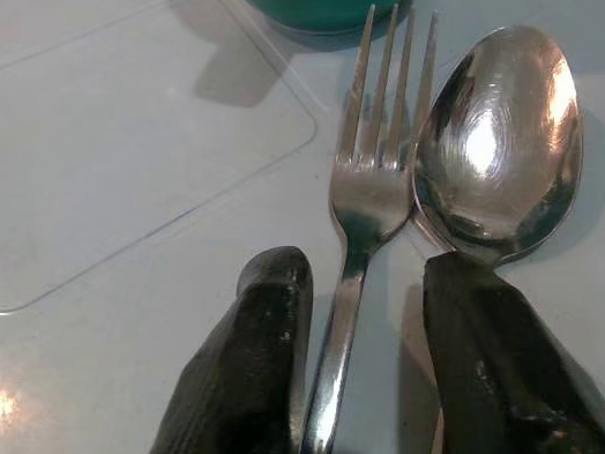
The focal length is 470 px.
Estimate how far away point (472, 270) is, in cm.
9.4
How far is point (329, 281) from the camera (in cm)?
11.1
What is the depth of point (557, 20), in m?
0.165
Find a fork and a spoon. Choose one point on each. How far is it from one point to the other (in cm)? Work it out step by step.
Fork: at (368, 188), depth ≈ 12.3 cm
Spoon: at (501, 141), depth ≈ 11.8 cm
Gap in the image plane ≈ 3.5 cm
Depth gap = 12.3 − 11.8 = 0.5 cm
Distance = √(gap in the image plane² + depth gap²) = √(3.5² + 0.5²) = 3.5 cm
